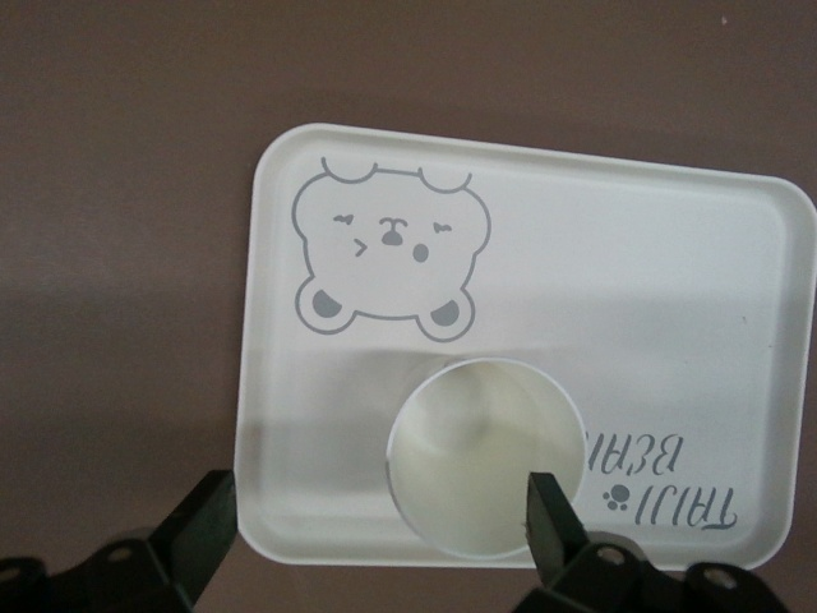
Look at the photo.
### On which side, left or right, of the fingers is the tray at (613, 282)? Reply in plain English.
With respect to the fingers, the tray at (613, 282) is located on the right.

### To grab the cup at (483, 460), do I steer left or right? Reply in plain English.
To bring the tool in line with the cup at (483, 460), nudge it right.

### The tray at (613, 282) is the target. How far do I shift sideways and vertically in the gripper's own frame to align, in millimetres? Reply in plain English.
The in-plane displacement from the gripper axis to the tray at (613, 282) amounts to 121 mm right and 69 mm up.

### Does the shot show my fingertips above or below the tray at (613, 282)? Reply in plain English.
In the shot, the fingertips are below the tray at (613, 282).

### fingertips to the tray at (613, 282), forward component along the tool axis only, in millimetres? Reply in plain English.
Measured along the approach axis, the fingertips are short of the tray at (613, 282) by 115 mm.

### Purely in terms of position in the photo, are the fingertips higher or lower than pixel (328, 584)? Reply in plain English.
In the photo, the fingertips appear higher than pixel (328, 584).

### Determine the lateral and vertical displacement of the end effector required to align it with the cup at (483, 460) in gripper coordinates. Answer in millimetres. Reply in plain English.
The in-plane displacement from the gripper axis to the cup at (483, 460) amounts to 47 mm right and 24 mm down.

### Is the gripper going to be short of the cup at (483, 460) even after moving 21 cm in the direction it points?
no

